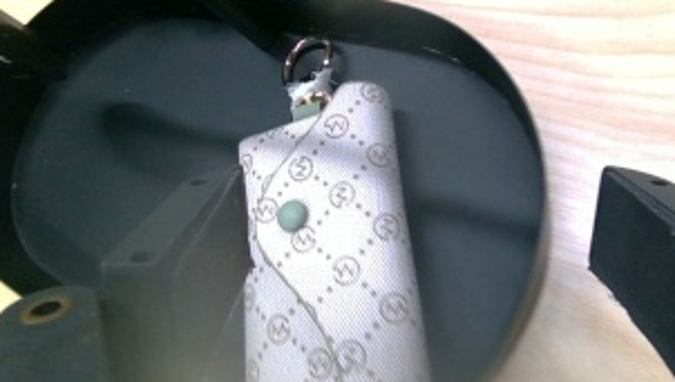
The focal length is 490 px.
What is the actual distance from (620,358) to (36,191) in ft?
0.929

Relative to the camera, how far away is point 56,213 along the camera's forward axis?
0.261 metres

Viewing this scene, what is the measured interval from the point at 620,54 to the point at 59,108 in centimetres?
28.6

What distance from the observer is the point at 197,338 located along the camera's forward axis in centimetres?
7.8

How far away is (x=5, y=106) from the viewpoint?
28.0cm

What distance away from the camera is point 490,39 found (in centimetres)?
17.9

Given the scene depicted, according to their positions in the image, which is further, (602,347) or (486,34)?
(486,34)

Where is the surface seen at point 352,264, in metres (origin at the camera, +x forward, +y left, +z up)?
(0.152, -0.005, -0.023)

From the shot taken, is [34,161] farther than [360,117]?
Yes

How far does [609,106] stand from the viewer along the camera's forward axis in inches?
6.02

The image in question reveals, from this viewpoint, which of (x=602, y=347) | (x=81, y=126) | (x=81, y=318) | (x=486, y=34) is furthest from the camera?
(x=81, y=126)

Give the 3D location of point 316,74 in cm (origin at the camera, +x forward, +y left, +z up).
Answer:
(20.0, 0.8, 4.8)

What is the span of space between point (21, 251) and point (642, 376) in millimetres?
275

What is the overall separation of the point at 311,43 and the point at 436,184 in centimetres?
8.7

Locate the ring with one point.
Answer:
(307, 56)

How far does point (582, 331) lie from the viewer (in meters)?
0.140

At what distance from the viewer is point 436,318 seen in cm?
15.9

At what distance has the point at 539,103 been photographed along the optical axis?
164 mm

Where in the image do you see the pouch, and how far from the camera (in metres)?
(340, 266), 0.153 metres
